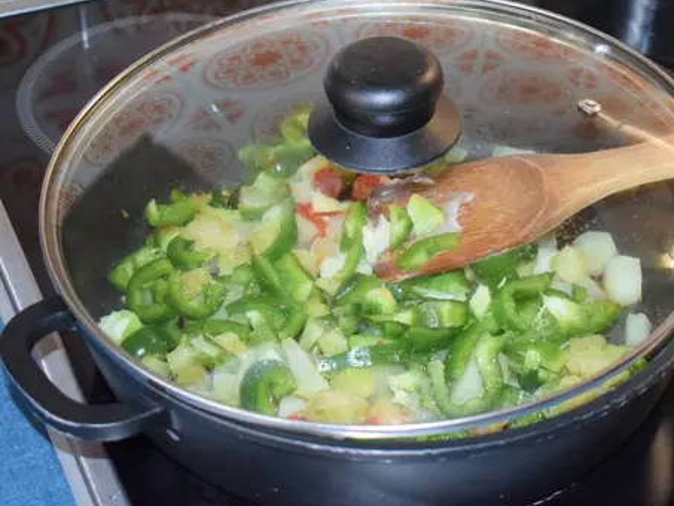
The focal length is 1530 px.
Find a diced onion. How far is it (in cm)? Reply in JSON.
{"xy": [304, 369], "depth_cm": 58.6}
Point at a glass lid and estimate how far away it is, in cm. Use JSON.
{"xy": [268, 145], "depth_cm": 66.5}
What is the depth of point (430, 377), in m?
0.589
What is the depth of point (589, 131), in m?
0.668
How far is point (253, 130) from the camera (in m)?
0.667
